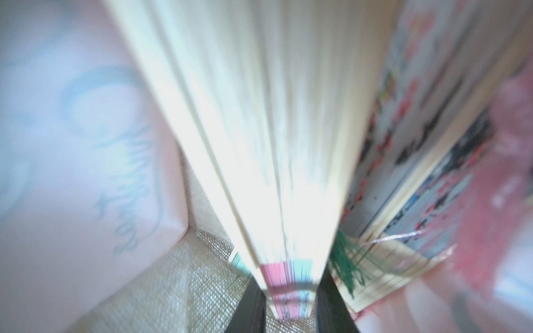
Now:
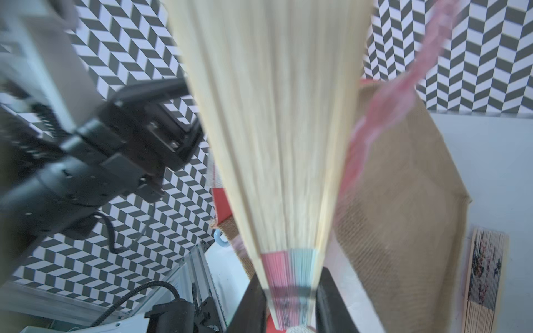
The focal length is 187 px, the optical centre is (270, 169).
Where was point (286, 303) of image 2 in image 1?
moved
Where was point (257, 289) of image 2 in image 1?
on the gripper
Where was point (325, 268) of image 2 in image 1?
moved
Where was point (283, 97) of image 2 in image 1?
moved
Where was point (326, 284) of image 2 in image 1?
on the gripper
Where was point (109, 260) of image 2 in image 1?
out of view
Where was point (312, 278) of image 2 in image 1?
moved
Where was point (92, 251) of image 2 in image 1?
out of view
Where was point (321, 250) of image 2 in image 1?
moved
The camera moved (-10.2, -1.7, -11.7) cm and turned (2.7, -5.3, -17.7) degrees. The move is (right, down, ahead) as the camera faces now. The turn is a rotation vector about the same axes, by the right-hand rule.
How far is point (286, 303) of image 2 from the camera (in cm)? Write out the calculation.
Match in image 1: it moved, so can't triangulate
Estimated depth ~ 7.7 cm
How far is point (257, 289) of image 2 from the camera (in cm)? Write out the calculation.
Match in image 1: it moves with the camera, so can't triangulate
Estimated depth ~ 7.5 cm
